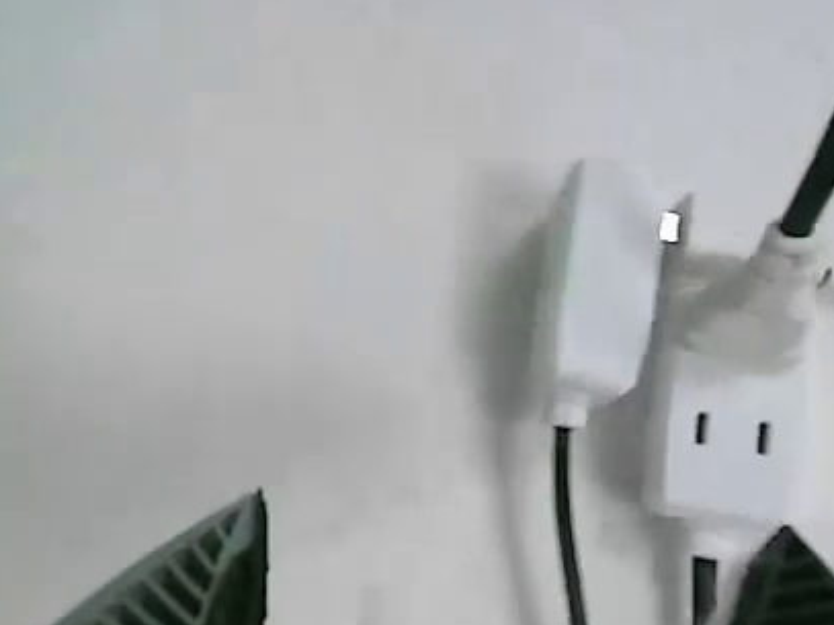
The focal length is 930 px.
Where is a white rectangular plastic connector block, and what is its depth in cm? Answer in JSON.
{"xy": [599, 236], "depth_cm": 18.1}
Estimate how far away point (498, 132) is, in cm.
19.9
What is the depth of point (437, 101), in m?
0.201
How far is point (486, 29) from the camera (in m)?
0.201
